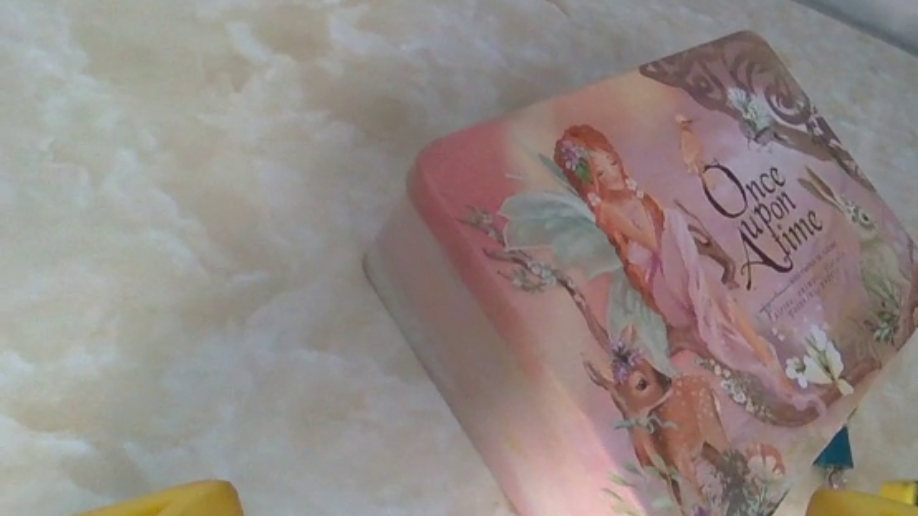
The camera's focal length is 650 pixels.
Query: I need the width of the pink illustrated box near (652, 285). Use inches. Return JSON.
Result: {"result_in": 6.9}
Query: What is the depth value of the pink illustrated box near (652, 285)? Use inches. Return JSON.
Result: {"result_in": 9.8}
